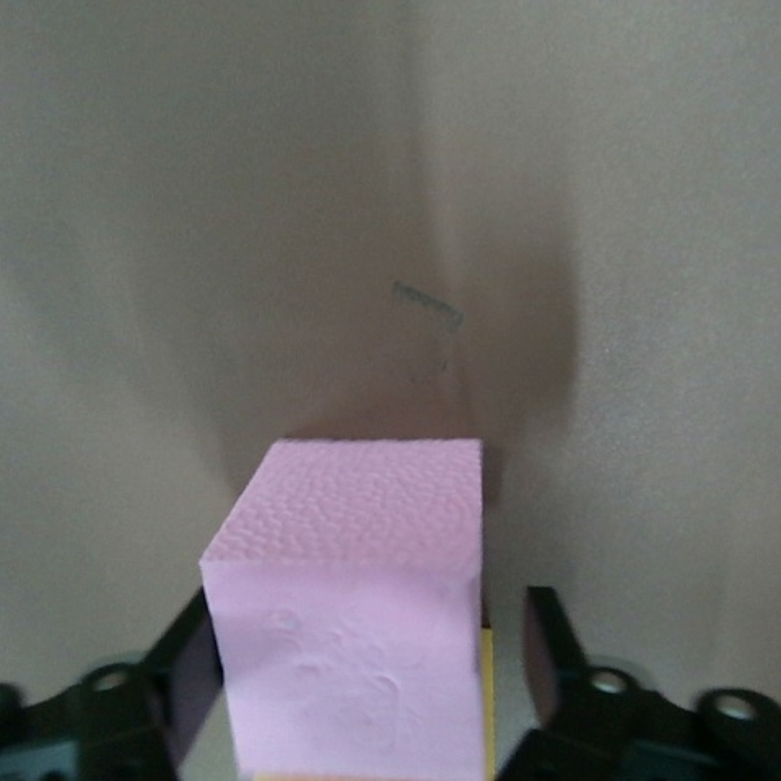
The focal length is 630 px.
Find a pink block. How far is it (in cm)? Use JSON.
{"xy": [340, 568], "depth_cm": 12.8}
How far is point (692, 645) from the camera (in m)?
0.20
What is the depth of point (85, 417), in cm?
18.8
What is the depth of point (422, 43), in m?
0.14
